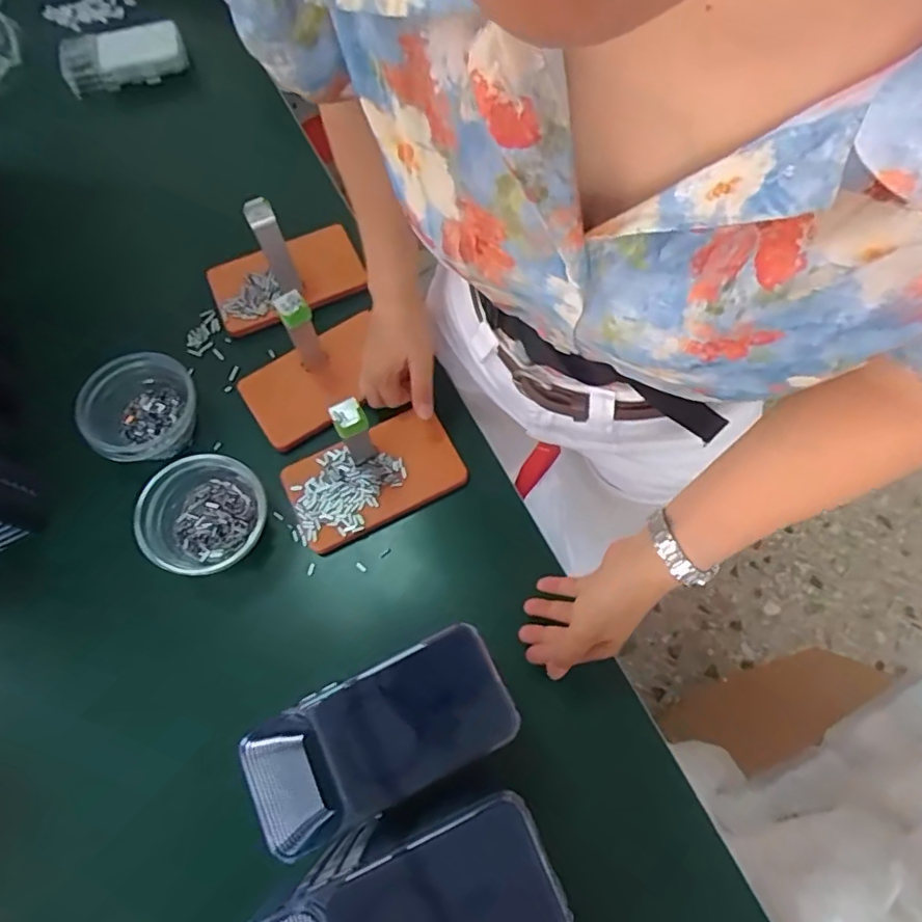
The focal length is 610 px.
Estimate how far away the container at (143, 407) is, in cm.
62.9
